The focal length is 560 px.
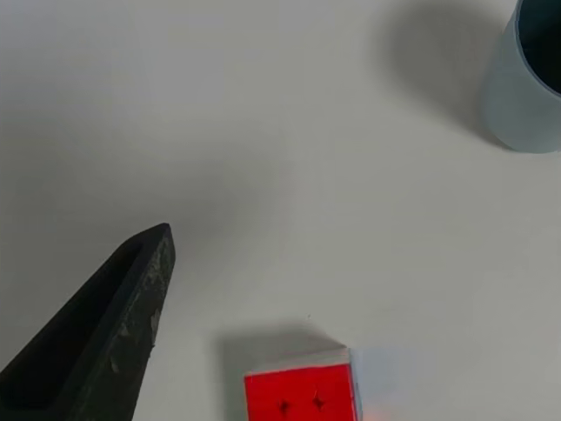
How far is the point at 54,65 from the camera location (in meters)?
0.40

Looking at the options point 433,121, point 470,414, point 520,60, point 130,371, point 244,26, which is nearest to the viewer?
point 130,371

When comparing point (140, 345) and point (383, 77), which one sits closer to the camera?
point (140, 345)

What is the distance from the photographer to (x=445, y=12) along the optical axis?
35.4cm

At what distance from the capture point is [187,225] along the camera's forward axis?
14.35 inches

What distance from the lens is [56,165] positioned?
38.6cm

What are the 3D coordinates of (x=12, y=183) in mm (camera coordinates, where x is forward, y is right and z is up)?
(390, -177, 17)

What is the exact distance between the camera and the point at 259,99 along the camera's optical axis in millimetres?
368

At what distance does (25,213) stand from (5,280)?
0.05 m

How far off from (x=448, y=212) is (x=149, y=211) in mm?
189

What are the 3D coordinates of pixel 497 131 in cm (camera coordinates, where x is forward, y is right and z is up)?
(32.2, 12.8, 4.6)

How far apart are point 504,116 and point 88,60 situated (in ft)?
0.89

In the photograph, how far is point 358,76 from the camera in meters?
0.36

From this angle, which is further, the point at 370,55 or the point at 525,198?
the point at 370,55

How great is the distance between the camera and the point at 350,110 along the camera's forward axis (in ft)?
1.17

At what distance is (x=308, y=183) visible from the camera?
1.163ft

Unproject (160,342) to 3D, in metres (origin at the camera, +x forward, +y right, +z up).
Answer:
(0.356, -0.075, -0.083)

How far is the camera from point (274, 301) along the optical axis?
0.35 m

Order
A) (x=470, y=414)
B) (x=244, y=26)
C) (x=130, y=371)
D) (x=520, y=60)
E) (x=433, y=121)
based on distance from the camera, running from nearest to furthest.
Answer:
1. (x=130, y=371)
2. (x=520, y=60)
3. (x=470, y=414)
4. (x=433, y=121)
5. (x=244, y=26)

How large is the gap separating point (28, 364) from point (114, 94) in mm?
326

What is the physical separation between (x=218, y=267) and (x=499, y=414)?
0.19 m

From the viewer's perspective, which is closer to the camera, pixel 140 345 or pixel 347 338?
pixel 140 345

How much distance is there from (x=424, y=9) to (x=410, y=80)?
1.87 inches
